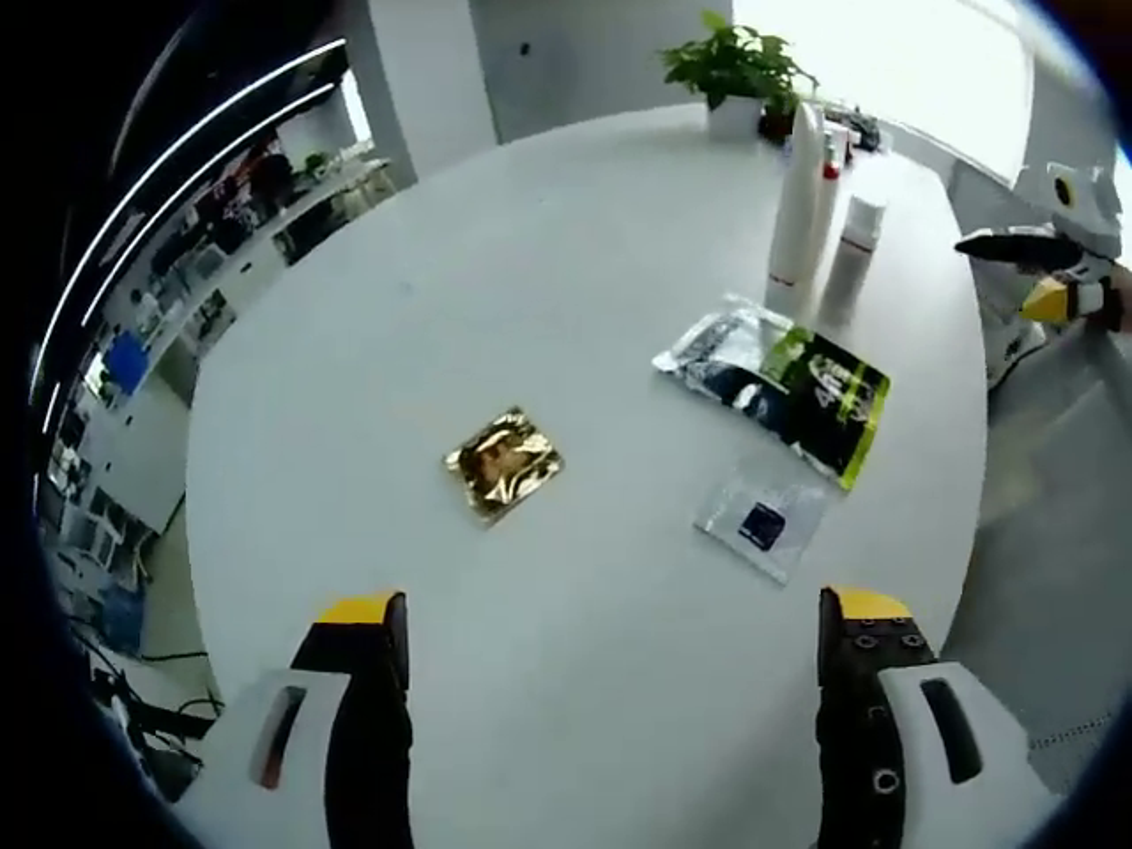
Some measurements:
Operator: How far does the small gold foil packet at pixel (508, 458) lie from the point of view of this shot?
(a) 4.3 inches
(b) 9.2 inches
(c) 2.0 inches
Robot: b
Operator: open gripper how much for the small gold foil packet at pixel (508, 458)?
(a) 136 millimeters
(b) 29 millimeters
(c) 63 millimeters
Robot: c
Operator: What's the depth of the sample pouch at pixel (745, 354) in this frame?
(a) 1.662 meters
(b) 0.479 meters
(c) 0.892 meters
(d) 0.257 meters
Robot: d
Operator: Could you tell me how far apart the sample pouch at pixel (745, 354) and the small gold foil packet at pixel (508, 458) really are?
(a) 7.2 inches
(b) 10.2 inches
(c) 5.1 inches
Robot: a
